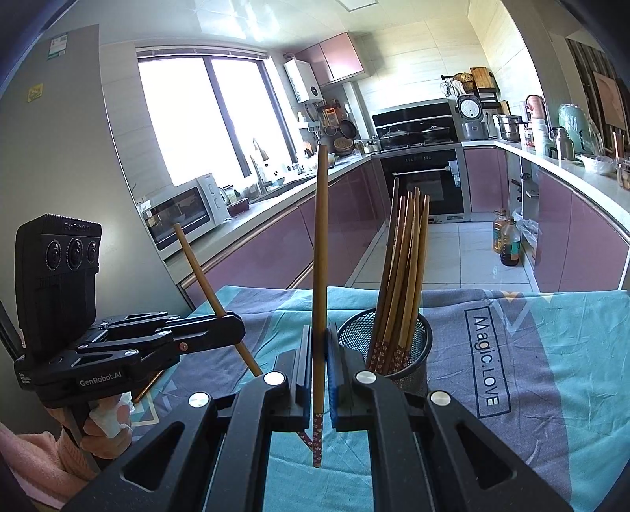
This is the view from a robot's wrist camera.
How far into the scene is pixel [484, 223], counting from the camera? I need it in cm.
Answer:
190 cm
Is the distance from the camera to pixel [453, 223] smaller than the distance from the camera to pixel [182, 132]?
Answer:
No
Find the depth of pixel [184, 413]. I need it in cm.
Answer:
6 cm
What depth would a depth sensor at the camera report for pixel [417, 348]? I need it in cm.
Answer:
19 cm
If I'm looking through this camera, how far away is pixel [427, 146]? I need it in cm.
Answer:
184 cm
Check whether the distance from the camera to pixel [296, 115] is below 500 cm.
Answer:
Yes
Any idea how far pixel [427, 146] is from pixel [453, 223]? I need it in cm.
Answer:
80 cm
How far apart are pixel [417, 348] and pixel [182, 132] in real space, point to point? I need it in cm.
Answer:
177 cm
